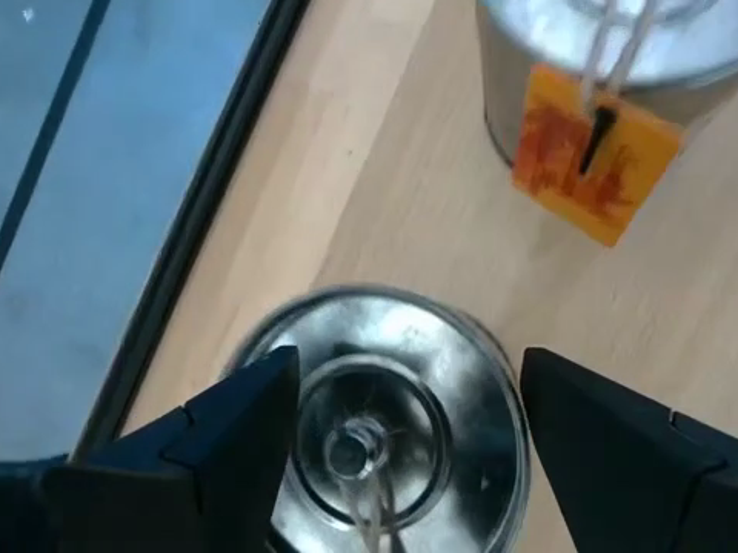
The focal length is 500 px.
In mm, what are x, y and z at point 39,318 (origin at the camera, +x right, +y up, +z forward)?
(-913, -117, 1352)

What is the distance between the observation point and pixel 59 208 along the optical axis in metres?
1.368

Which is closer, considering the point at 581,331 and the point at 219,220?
the point at 581,331

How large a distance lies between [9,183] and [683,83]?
178.5 cm

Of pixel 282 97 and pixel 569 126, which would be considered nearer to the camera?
pixel 569 126

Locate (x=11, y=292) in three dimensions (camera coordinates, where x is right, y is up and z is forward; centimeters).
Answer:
(-102.0, -4.6, 139.1)

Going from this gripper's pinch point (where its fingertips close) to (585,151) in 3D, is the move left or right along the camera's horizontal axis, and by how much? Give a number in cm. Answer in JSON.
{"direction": "right", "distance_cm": 4.3}

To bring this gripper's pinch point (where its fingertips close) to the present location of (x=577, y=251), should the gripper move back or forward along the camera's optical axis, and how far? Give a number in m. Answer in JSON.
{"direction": "forward", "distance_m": 0.076}

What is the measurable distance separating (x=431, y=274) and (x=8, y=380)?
1.582 meters

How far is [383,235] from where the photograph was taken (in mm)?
212

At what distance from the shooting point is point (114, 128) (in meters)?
1.340

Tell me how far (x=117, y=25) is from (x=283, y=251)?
1.364 metres

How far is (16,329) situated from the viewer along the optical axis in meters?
1.375

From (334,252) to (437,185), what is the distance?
53 millimetres

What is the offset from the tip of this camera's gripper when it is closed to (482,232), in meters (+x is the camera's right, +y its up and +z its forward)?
(0.036, 0.037, 0.088)

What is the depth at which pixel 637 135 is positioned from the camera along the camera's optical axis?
0.349 feet

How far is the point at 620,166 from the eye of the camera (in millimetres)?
117

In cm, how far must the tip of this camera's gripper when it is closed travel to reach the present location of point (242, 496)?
4.8

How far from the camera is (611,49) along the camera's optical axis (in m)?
0.102

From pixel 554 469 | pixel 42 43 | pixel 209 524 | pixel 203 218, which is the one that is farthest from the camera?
pixel 42 43

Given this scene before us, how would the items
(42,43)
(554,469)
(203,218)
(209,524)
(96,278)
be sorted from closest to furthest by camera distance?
(209,524) → (554,469) → (203,218) → (96,278) → (42,43)

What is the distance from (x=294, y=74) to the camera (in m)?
0.383

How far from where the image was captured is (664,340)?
174 mm

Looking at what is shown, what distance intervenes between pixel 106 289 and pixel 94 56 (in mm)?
659

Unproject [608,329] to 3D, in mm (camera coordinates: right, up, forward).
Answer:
(86, -19, 180)

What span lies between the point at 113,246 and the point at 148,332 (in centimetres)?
105.6

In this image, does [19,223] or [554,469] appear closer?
[554,469]
